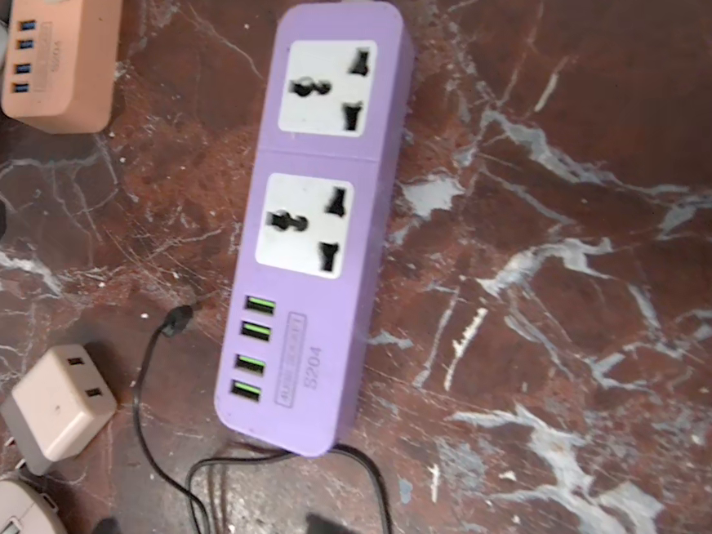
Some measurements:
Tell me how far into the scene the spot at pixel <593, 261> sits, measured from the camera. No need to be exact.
9 in
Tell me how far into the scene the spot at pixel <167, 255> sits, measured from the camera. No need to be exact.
10 in
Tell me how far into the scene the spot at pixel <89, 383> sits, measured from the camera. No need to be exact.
10 in
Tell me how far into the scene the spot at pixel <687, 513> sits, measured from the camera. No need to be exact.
8 in
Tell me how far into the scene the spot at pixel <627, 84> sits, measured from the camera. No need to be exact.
9 in
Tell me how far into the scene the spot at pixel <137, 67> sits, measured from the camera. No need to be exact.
10 in
